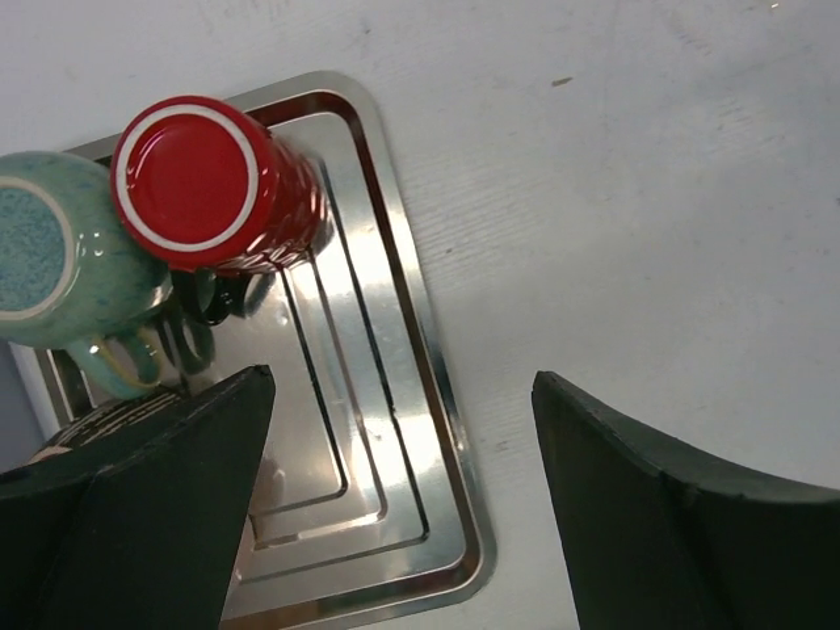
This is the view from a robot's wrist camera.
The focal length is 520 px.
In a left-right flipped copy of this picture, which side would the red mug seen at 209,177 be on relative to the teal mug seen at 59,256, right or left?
left
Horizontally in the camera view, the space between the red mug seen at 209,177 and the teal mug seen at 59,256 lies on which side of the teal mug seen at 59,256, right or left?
right
